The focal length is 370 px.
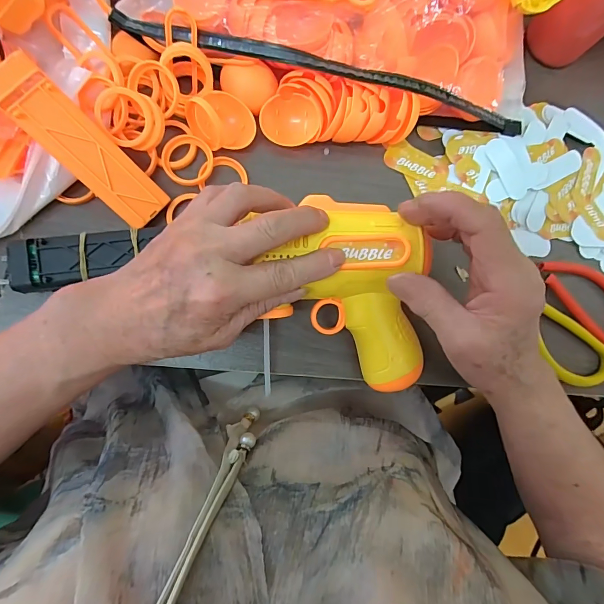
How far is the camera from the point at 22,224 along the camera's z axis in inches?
9.85

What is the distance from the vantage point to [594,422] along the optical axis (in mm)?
524

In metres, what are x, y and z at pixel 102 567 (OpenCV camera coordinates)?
(-0.076, 0.101, 0.141)

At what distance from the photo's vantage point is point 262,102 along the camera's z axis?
26.7cm

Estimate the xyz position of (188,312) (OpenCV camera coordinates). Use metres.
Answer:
(-0.057, 0.005, 0.184)

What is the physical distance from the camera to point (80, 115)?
226 millimetres

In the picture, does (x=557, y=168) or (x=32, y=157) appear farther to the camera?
(x=557, y=168)

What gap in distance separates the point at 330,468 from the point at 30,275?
222 mm

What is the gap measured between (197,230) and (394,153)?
0.182 meters

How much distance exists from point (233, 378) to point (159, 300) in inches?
4.76

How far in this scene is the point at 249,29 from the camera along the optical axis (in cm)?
25.2

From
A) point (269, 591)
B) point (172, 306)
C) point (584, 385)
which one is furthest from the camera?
point (584, 385)

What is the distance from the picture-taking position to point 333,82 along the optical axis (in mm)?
267

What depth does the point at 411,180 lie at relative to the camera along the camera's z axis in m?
0.293

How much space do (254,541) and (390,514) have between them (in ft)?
0.215

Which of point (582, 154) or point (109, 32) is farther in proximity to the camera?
point (582, 154)

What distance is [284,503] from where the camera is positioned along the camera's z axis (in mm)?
183

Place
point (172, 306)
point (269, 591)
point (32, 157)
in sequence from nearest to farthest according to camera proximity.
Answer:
1. point (269, 591)
2. point (172, 306)
3. point (32, 157)

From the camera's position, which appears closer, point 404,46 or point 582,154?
point 404,46

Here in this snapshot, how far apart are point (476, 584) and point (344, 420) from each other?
0.112 metres

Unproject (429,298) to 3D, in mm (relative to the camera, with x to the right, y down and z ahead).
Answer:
(71, -2, 206)

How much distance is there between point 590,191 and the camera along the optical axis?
0.309 metres

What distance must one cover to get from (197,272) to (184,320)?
0.026 meters
